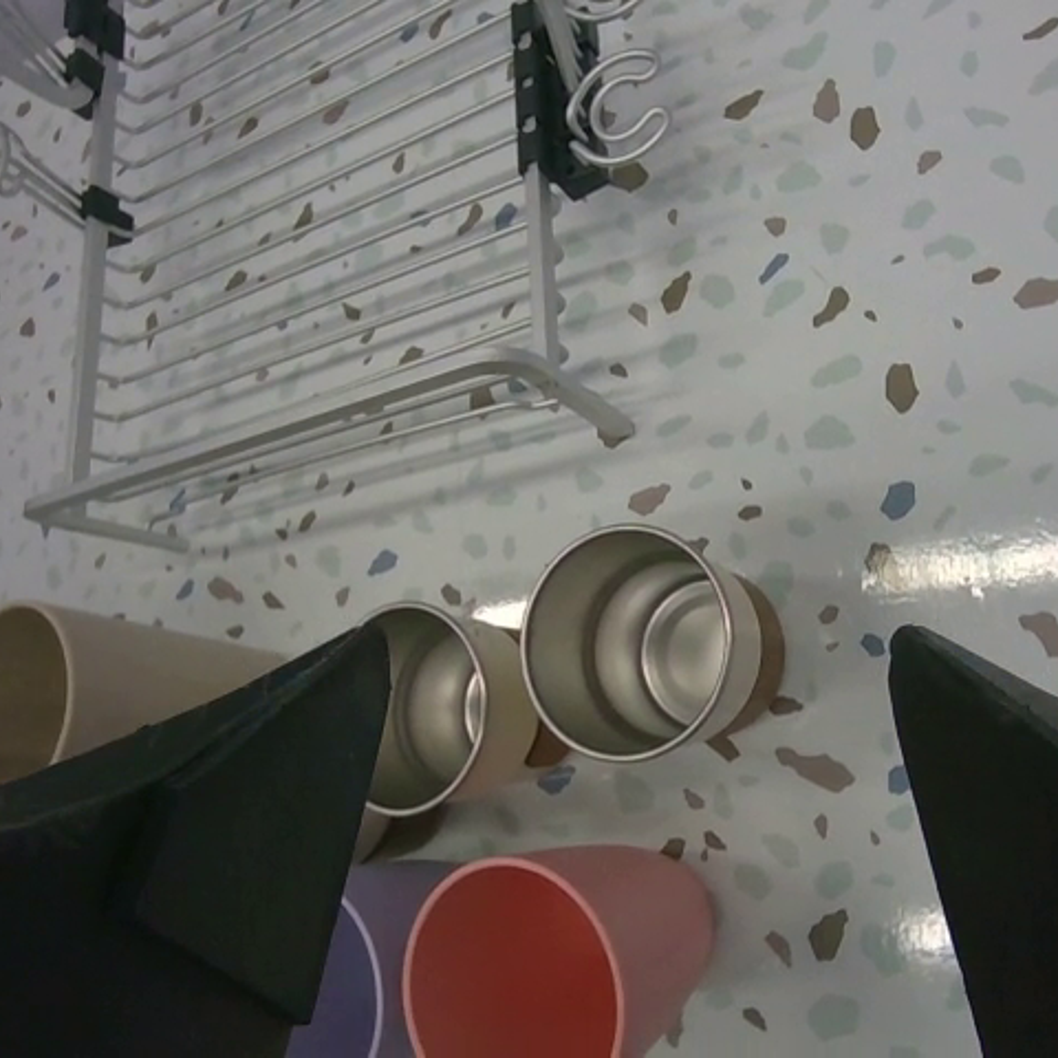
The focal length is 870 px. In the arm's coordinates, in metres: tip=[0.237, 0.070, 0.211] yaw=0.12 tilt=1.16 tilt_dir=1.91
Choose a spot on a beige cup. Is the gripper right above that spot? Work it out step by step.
Beige cup: at (51, 682)
Where the gripper would land: (880, 699)
Gap right in the picture ~ -0.345 m
Gap up in the picture ~ 0.009 m
Picture right, in the arm's axes = (cos(yaw), sin(yaw)) = (cos(0.12), sin(0.12)) = (0.993, 0.120)
Picture up, in the arm's axes = (-sin(yaw), cos(yaw)) = (-0.120, 0.993)
Move = gap right * picture right + gap up * picture up = -0.345 * (0.993, 0.120) + 0.009 * (-0.120, 0.993) = (-0.344, -0.032) m
Goal = tip + move = (0.237, 0.070) + (-0.344, -0.032) = (-0.107, 0.038) m
Distance to move = sqrt((-0.344)**2 + (-0.032)**2) = 0.345 m
Lined up (within 0.02 m)? 0.345 >= 0.02, so no
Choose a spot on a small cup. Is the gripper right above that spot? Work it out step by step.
Small cup: at (651, 649)
Where the gripper would land: (880, 699)
Gap right in the picture ~ -0.092 m
Gap up in the picture ~ 0.022 m
Picture right, in the arm's axes = (cos(yaw), sin(yaw)) = (cos(0.12), sin(0.12)) = (0.993, 0.120)
Picture up, in the arm's axes = (-sin(yaw), cos(yaw)) = (-0.120, 0.993)
Move = gap right * picture right + gap up * picture up = -0.092 * (0.993, 0.120) + 0.022 * (-0.120, 0.993) = (-0.094, 0.011) m
Goal = tip + move = (0.237, 0.070) + (-0.094, 0.011) = (0.143, 0.081) m
Distance to move = sqrt((-0.094)**2 + 0.011**2) = 0.095 m
Lined up (within 0.02 m)? 0.095 >= 0.02, so no
